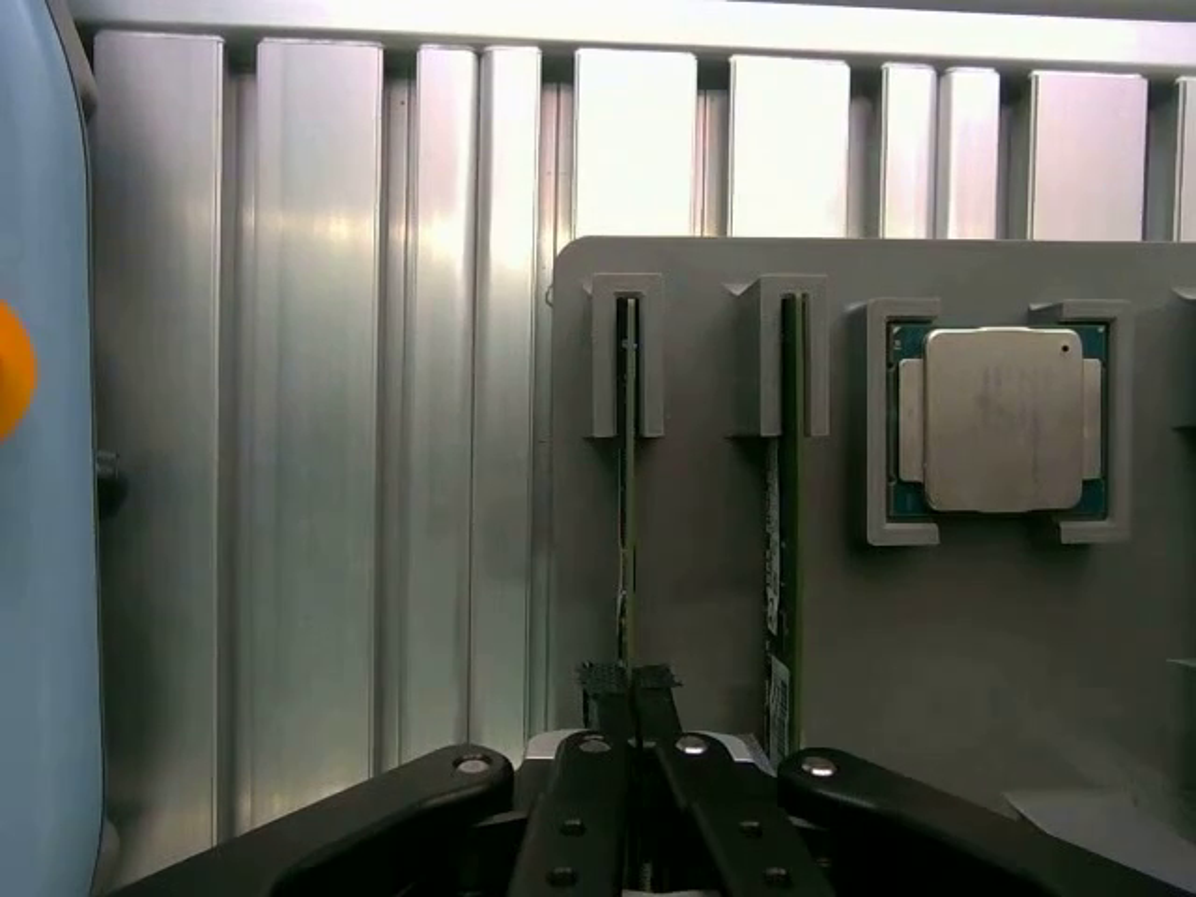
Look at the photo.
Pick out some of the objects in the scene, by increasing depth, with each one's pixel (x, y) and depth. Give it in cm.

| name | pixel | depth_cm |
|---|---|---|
| light blue plastic object | [51, 765] | 15.1 |
| green RAM module | [783, 455] | 16.4 |

